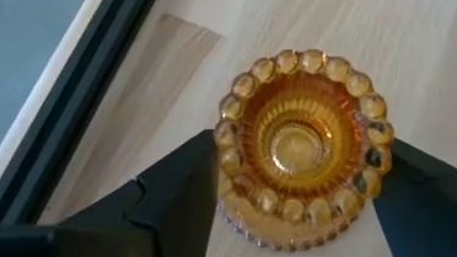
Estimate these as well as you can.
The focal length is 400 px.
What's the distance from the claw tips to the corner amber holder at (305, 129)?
Around 17 millimetres

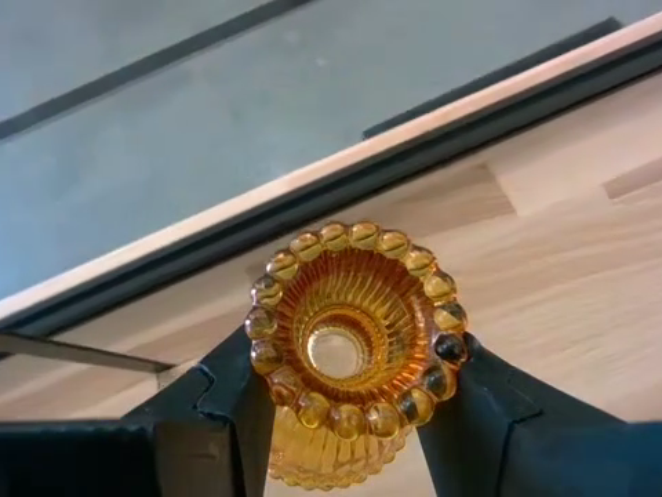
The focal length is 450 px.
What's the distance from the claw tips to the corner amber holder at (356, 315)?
Around 19 millimetres

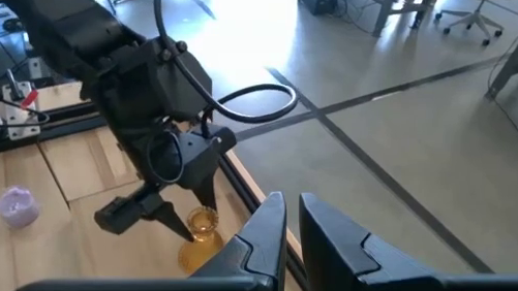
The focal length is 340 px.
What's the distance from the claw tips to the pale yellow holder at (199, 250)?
Around 371 millimetres

